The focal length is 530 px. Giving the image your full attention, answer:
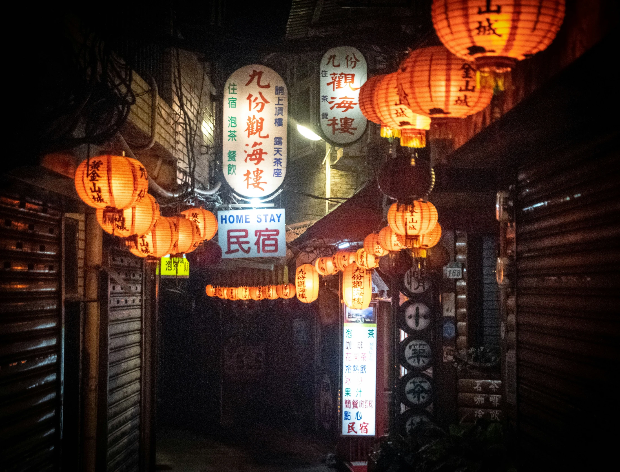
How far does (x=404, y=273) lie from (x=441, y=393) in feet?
13.5

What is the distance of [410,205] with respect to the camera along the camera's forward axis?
26.7 ft

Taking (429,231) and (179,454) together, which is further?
(179,454)

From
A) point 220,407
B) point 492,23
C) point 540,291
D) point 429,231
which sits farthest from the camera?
point 220,407

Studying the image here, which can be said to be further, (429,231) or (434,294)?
(434,294)

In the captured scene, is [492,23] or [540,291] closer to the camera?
[492,23]

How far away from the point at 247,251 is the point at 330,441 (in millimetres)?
10955

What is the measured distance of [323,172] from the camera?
1035 inches

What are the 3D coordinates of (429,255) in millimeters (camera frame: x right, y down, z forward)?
(2595, 428, 11562)

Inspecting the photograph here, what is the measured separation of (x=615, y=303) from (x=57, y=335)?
24.1 feet

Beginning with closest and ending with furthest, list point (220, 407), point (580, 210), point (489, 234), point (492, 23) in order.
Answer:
point (492, 23) < point (580, 210) < point (489, 234) < point (220, 407)

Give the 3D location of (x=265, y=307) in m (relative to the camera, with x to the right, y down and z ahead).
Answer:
(-2.23, 3.61, 26.78)

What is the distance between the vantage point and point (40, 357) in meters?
7.49

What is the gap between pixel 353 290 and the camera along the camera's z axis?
1453cm

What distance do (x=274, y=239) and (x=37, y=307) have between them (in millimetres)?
7538

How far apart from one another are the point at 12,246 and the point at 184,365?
19.5 meters

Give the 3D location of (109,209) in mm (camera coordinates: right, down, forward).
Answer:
(-2645, -349, 7031)

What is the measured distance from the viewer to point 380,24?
13.3 meters

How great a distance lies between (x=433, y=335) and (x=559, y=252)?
8.50 metres

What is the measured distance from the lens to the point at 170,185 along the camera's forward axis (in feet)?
42.5

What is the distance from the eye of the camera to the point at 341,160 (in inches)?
870

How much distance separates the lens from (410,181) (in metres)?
7.46

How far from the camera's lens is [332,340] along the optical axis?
73.5 feet
